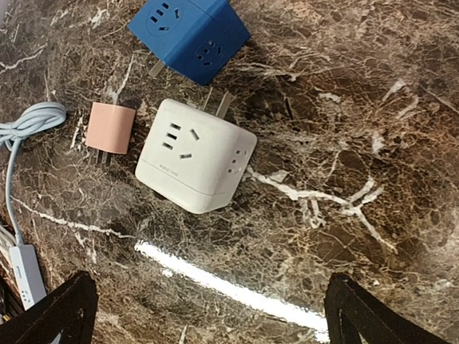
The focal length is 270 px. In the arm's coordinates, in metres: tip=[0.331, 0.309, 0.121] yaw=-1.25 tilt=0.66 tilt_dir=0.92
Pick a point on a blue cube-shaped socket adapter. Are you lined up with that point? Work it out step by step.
Blue cube-shaped socket adapter: at (189, 26)
Going straight down, the gripper lands at: (271, 234)
Error right in the image ≈ -0.036 m
Error up in the image ≈ 0.137 m
Image right, in the arm's axes = (cos(yaw), sin(yaw)) = (cos(-1.25), sin(-1.25)) = (0.315, -0.949)
Image up, in the arm's axes = (-sin(yaw), cos(yaw)) = (0.949, 0.315)
Move = error right × image right + error up × image up = -0.036 × (0.315, -0.949) + 0.137 × (0.949, 0.315) = (0.119, 0.077) m
Target = tip + move = (0.331, 0.309) + (0.119, 0.077) = (0.450, 0.386) m
Length of the move = √(0.119² + 0.077²) = 0.142 m
Lined up (within 0.02 m)? 0.142 ≥ 0.02, so no
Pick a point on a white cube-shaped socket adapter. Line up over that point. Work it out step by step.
White cube-shaped socket adapter: at (196, 154)
Going straight down, the gripper lands at: (271, 234)
Error right in the image ≈ -0.032 m
Error up in the image ≈ 0.056 m
Image right, in the arm's axes = (cos(yaw), sin(yaw)) = (cos(-1.25), sin(-1.25)) = (0.315, -0.949)
Image up, in the arm's axes = (-sin(yaw), cos(yaw)) = (0.949, 0.315)
Move = error right × image right + error up × image up = -0.032 × (0.315, -0.949) + 0.056 × (0.949, 0.315) = (0.043, 0.048) m
Target = tip + move = (0.331, 0.309) + (0.043, 0.048) = (0.374, 0.357) m
Length of the move = √(0.043² + 0.048²) = 0.064 m
Lined up already (within 0.02 m)? 0.064 ≥ 0.02, so no
